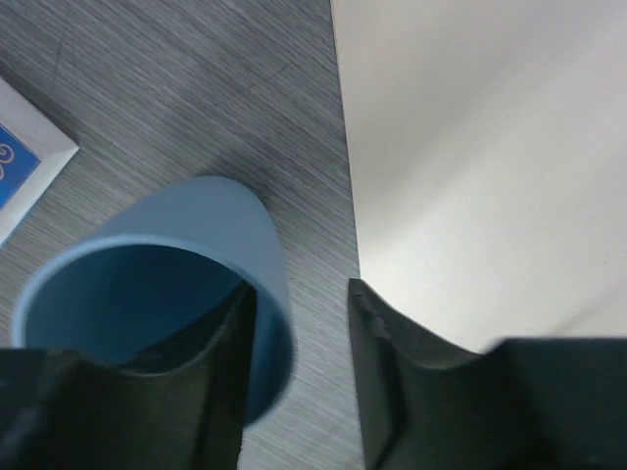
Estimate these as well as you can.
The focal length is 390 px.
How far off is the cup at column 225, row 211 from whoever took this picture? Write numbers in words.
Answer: Fourteen centimetres
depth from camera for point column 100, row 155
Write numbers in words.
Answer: Twenty centimetres
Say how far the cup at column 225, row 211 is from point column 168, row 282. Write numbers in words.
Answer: Six centimetres
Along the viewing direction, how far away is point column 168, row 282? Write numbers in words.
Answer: Eighteen centimetres
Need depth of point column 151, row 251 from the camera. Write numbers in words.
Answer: Eighteen centimetres
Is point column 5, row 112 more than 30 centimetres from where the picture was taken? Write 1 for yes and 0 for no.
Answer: 0
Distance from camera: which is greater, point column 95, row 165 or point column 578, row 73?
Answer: Point column 95, row 165
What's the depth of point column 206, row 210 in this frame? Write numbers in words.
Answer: Thirteen centimetres
